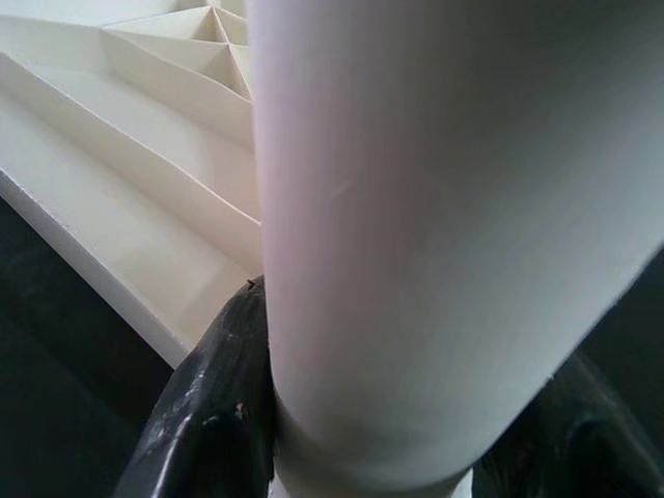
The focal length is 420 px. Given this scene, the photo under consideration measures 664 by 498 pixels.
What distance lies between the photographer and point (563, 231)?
49 mm

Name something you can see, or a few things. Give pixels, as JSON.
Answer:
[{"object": "leg", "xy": [436, 229]}]

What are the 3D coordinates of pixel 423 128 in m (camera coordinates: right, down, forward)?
(0.010, -0.012, 0.044)

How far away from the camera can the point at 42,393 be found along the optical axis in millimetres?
130

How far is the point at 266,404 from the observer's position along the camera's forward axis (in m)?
0.062

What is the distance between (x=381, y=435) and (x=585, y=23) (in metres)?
0.052

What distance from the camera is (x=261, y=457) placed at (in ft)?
0.198

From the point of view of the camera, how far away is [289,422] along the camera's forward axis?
64 mm

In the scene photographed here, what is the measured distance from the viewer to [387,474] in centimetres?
6.0

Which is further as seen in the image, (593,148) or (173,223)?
(173,223)

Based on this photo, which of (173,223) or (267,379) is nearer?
(267,379)

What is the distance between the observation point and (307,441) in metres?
0.062

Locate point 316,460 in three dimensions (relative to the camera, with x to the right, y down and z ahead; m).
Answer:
(-0.002, 0.033, 0.063)

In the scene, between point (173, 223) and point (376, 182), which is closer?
point (376, 182)

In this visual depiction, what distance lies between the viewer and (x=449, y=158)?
0.045 metres

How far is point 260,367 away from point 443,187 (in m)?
0.037

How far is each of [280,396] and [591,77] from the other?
5.6 centimetres

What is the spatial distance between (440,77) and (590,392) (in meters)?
0.049
